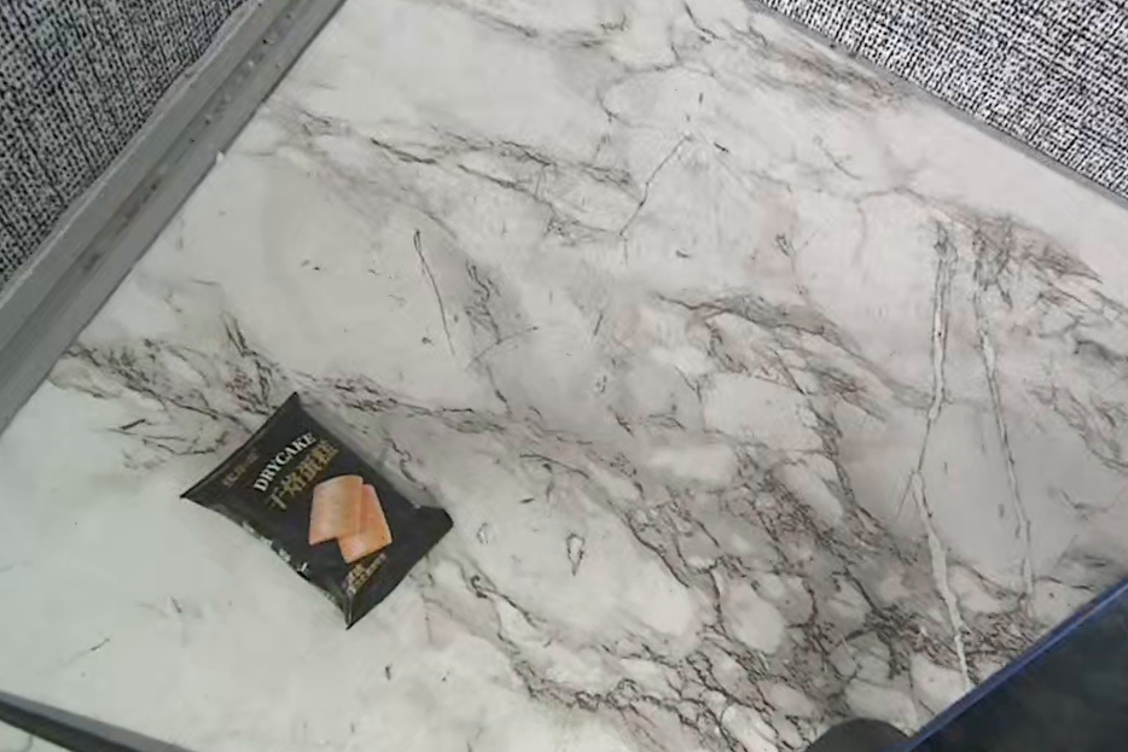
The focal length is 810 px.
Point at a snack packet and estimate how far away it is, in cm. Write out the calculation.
Location: (294, 484)
Edges: (240, 446), (403, 574)
Span in the image = sqrt((403 - 240)**2 + (574 - 446)**2) = 207 px
Real span ~ 7.3 cm
Depth = focal length * real span / span in the image = 810 * 7.3 / 207 = 28.6 cm
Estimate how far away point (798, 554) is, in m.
0.352
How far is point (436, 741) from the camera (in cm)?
28.7
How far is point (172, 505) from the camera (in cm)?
29.1
